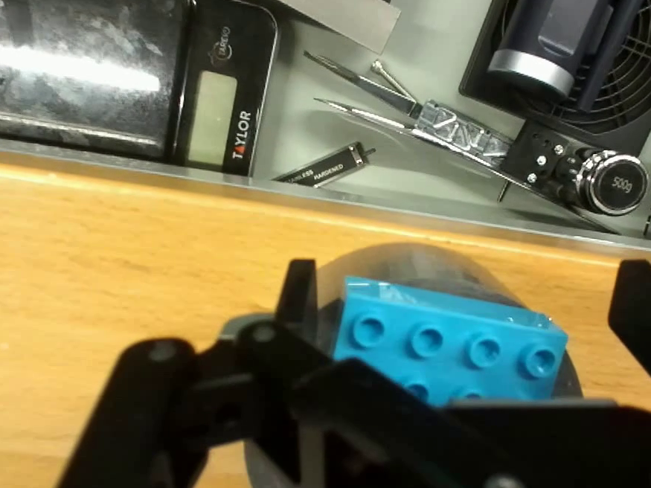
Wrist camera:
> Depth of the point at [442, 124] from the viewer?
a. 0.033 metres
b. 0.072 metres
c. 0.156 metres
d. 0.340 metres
d. 0.340 metres
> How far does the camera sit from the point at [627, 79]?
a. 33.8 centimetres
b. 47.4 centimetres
a. 33.8 centimetres
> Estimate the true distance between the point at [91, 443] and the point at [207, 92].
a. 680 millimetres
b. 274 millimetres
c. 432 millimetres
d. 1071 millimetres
b. 274 millimetres
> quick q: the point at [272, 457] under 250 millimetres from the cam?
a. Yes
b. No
a. Yes
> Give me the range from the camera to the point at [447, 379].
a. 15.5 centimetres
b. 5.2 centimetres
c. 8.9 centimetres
a. 15.5 centimetres
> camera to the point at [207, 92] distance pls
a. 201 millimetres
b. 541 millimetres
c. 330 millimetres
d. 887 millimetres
c. 330 millimetres
